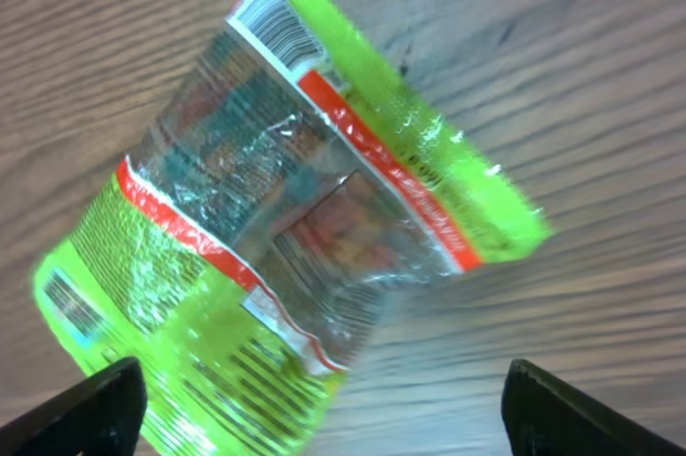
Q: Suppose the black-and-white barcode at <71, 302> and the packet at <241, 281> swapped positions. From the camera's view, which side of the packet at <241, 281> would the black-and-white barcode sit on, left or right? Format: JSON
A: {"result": "right"}
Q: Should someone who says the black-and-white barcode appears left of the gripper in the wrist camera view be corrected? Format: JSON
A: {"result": "no"}
